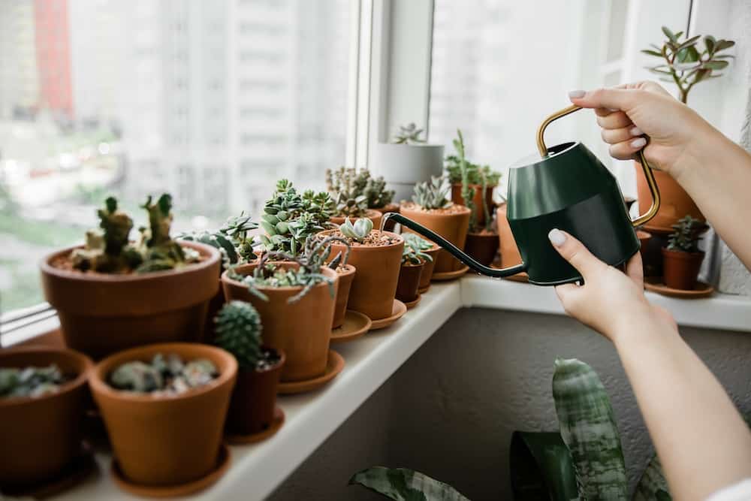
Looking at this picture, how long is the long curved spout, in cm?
16.9 cm
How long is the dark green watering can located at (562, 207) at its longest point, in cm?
29.4 cm
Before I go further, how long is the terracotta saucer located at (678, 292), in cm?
9.9 cm
